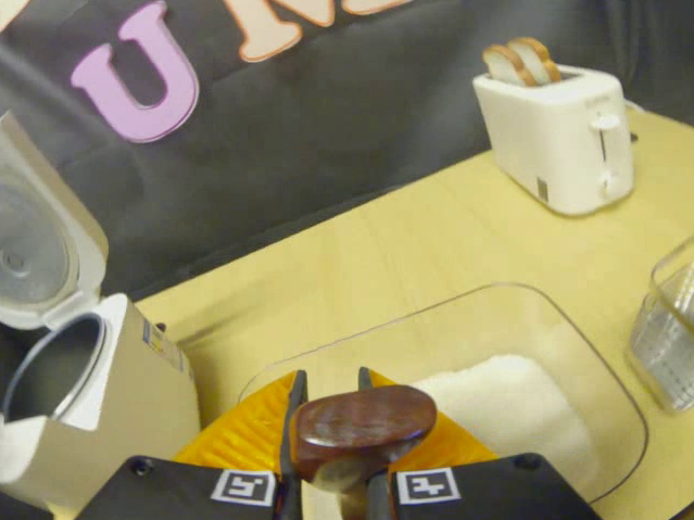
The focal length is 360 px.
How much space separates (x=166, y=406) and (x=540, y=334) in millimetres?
349

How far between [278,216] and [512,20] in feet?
2.21

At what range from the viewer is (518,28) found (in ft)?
1.54

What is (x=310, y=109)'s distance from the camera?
589 mm

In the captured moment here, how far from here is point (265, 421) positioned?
98 millimetres

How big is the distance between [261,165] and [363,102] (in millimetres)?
241

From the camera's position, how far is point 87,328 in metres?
0.31

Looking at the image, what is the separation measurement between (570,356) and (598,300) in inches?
2.97

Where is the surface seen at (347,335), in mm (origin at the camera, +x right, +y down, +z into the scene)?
(0, 98, 389)

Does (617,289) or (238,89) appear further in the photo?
(238,89)

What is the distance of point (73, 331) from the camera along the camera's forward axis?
311mm

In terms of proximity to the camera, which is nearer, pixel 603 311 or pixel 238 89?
pixel 603 311

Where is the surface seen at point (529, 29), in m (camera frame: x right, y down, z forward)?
(0.362, -0.492, 0.465)

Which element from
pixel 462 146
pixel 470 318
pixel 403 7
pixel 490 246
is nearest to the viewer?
pixel 470 318

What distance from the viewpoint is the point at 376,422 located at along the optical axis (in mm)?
77

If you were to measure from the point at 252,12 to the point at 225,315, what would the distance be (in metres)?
0.61

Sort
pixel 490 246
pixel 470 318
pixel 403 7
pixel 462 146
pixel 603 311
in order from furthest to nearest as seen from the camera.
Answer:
pixel 462 146 → pixel 403 7 → pixel 490 246 → pixel 470 318 → pixel 603 311

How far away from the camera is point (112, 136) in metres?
0.58

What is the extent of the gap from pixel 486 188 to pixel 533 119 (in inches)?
7.75

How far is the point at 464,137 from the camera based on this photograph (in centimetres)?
62.5

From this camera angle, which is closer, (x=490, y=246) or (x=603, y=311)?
(x=603, y=311)

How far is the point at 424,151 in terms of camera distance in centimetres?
64.5

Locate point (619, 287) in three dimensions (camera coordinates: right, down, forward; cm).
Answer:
(27.1, 3.6, 27.0)
